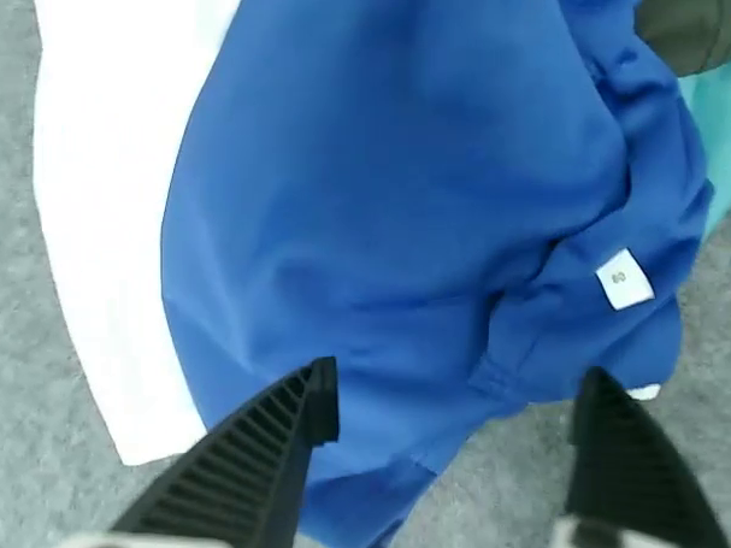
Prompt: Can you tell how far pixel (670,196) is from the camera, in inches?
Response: Depth: 7.1 in.

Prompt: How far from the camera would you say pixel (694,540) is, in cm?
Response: Its depth is about 7.6 cm.

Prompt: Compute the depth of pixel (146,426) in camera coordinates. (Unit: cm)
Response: It's about 27.6 cm away.

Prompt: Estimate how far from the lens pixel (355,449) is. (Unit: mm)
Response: About 230 mm.

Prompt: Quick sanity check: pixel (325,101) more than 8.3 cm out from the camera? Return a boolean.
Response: true

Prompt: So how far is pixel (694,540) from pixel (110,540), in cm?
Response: Close to 8.1 cm.

